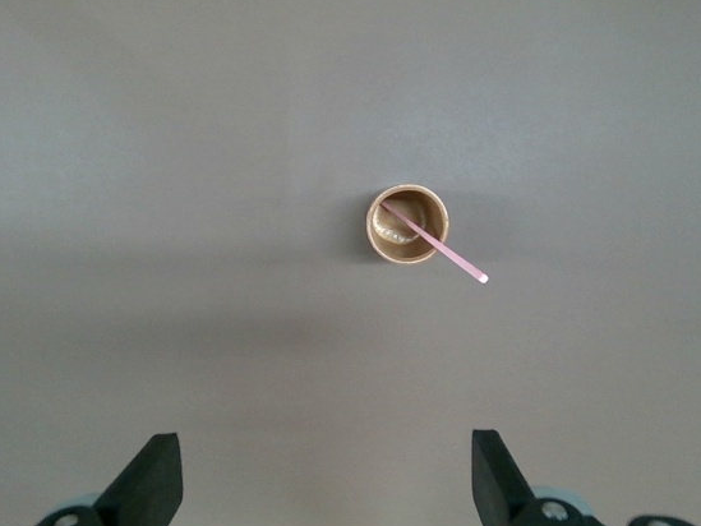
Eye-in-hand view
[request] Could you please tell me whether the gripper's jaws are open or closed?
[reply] Wide open
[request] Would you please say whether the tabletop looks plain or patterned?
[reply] Plain, with soft shadows
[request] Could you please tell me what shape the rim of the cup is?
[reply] Round, like a circle
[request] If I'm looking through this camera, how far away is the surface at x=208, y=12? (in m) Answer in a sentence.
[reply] Its depth is about 0.587 meters.
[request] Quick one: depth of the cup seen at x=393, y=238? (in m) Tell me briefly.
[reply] Roughly 0.597 meters.
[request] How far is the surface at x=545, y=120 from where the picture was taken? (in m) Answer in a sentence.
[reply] I'd say 0.589 meters.
